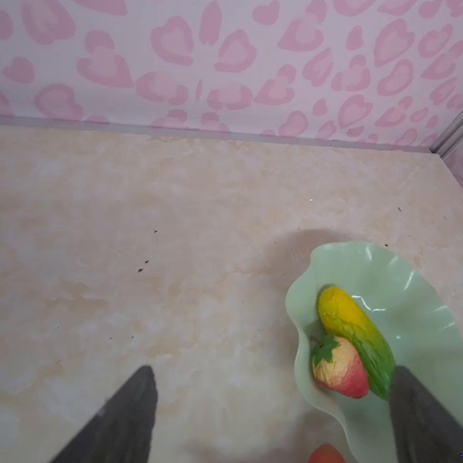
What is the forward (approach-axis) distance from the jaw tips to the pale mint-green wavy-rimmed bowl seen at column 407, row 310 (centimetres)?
Around 25 cm.
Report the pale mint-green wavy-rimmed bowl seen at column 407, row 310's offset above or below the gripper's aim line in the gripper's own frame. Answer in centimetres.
Down: 22 cm.
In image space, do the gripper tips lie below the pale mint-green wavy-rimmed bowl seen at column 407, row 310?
Yes.
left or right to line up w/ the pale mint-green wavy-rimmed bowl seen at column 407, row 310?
Right.
